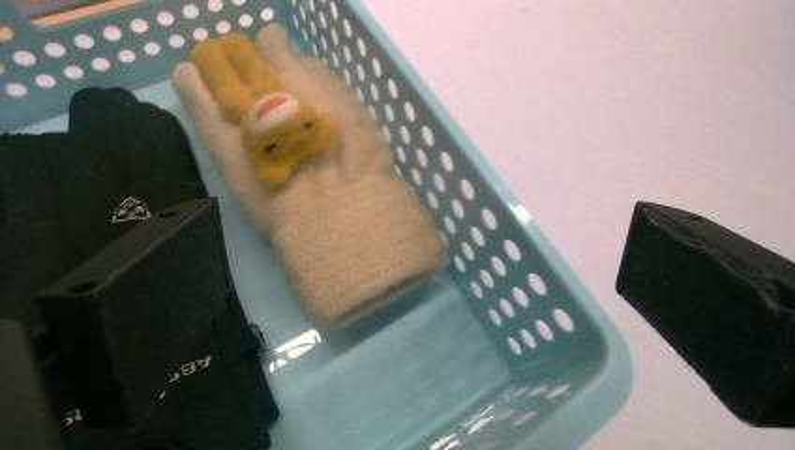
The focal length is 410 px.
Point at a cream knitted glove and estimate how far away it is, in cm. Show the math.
Pixel: (329, 201)
Edge pixels: (242, 205), (377, 127)
Size in the image = sqrt((377 - 242)^2 + (205 - 127)^2) = 156 px
Physical size: about 7.6 cm
Depth = focal length * physical size / size in the image = 410 * 7.6 / 156 = 20.0 cm
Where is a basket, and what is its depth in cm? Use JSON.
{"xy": [524, 272], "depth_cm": 15.2}
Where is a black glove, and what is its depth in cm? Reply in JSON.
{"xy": [104, 160], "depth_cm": 19.1}
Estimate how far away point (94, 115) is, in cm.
20.7
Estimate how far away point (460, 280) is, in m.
0.204
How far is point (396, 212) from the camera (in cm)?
18.8
